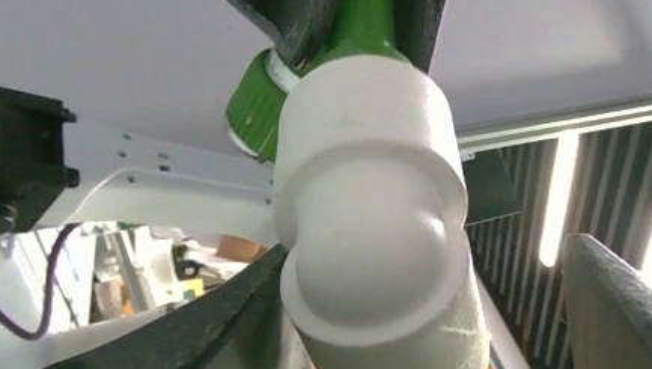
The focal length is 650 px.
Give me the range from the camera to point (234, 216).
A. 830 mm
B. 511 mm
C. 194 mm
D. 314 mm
B
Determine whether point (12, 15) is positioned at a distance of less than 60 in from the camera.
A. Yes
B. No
A
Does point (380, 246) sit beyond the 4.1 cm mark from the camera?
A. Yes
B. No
A
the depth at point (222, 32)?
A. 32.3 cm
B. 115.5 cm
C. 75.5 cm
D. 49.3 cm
C
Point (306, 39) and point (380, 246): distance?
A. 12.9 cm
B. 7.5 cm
B
